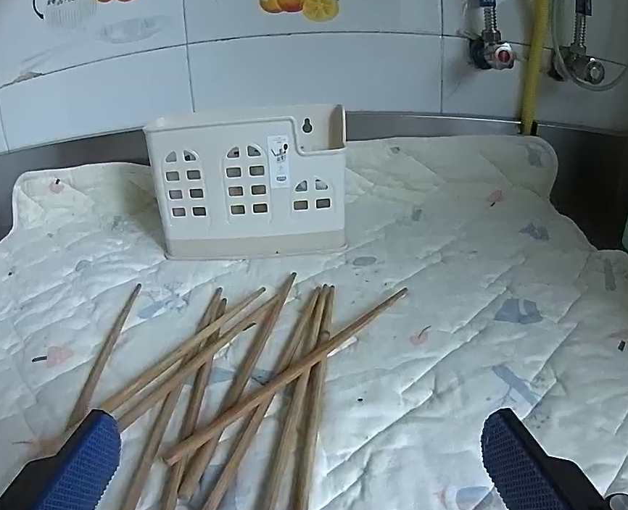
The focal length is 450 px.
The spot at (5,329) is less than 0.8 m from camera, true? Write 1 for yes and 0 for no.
1

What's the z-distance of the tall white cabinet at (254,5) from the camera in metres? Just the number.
tall white cabinet not found

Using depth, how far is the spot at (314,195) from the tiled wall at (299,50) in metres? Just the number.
0.230

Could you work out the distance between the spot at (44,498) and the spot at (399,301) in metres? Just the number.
0.336

